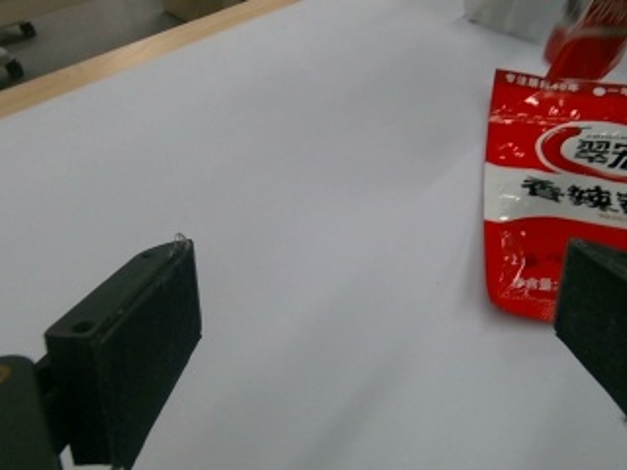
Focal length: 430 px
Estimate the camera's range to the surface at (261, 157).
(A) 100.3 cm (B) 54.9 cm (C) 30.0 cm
(C) 30.0 cm
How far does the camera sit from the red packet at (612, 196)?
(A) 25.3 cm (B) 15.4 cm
(A) 25.3 cm
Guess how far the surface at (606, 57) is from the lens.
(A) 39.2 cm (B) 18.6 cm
(B) 18.6 cm
